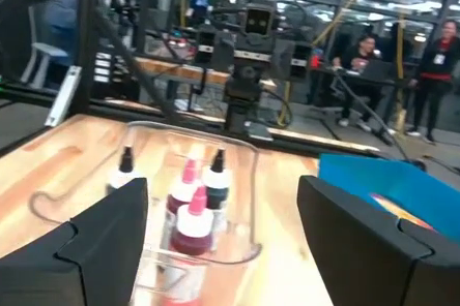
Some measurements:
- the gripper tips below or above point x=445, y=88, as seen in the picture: below
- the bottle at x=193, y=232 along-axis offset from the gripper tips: 0.127 m
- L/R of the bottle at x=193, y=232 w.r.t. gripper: left
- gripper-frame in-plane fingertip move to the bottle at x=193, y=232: left: 0.016 m; down: 0.108 m
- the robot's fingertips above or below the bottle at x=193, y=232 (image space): above
